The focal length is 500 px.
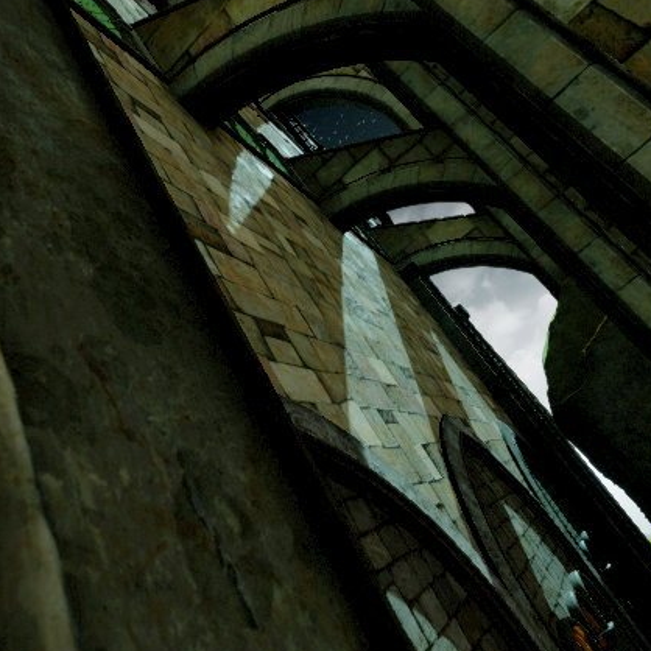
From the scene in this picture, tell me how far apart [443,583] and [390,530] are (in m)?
0.57

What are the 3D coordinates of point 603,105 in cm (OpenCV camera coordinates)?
(230, -182, 402)

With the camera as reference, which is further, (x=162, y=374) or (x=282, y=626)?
(x=162, y=374)

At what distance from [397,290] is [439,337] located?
1.56 meters

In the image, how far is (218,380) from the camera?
923mm

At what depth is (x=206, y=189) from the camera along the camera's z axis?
5.22 metres

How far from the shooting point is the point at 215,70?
661cm

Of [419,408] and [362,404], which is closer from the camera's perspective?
[362,404]

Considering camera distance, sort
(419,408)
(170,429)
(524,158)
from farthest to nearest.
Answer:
1. (524,158)
2. (419,408)
3. (170,429)

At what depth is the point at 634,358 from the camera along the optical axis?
950 cm

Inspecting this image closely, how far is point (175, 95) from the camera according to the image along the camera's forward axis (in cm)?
690

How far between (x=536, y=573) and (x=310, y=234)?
5507 millimetres

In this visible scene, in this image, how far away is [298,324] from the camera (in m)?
4.63

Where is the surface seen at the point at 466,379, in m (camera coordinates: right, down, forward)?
(3.07, 1.17, 10.66)

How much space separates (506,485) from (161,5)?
15486 millimetres

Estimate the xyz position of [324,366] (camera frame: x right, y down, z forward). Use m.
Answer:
(0.00, 0.37, 4.43)

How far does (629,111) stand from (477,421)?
18.4 ft

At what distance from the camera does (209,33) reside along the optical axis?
6.86 m

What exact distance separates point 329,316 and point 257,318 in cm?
173

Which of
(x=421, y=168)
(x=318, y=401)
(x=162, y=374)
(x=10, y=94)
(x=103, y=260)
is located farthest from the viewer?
(x=421, y=168)

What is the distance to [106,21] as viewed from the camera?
289 inches

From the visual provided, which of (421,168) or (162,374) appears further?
(421,168)

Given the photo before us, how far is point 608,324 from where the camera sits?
32.8 feet
